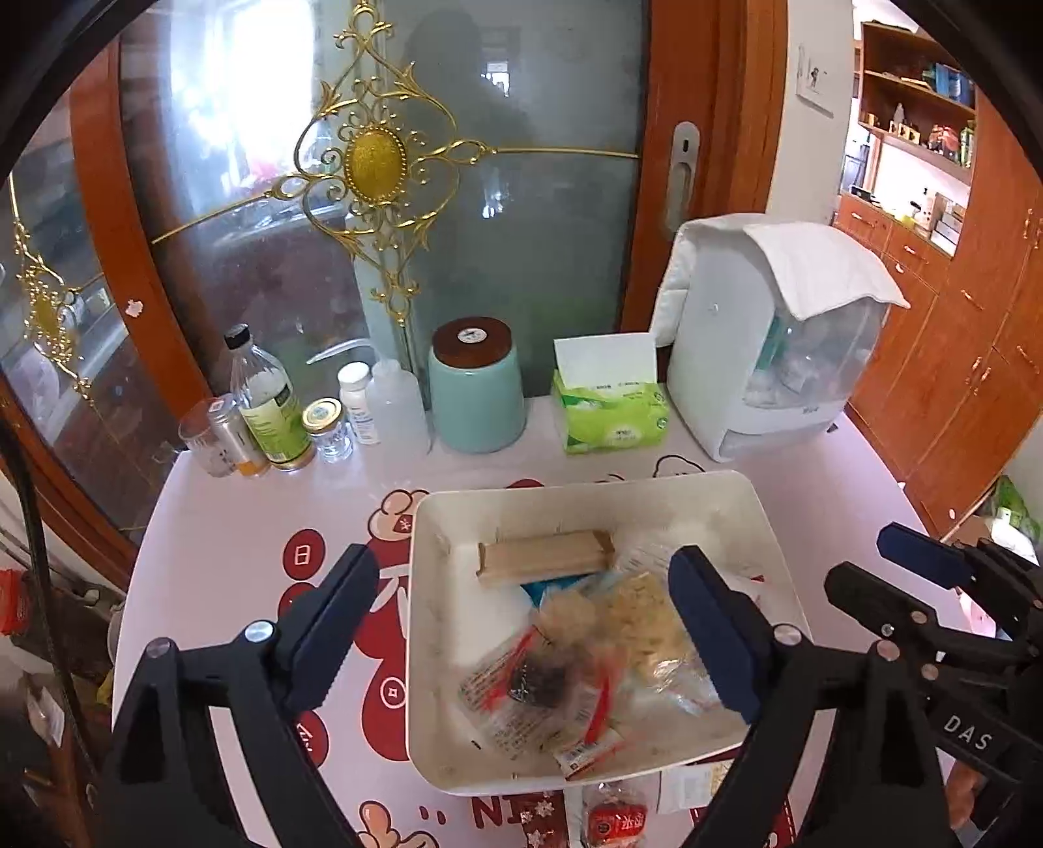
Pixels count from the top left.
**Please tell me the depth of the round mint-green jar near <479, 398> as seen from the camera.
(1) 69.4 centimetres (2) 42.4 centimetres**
2

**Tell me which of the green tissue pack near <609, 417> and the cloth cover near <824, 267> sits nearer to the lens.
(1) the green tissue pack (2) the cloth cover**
2

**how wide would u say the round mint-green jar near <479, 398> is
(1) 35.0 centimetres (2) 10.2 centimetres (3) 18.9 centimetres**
2

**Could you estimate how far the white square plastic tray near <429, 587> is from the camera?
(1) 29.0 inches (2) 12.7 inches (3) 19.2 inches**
2

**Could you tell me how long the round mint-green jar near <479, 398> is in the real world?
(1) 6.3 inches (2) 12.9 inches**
1

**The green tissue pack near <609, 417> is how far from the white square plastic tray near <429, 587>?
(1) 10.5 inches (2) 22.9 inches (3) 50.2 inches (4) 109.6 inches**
1

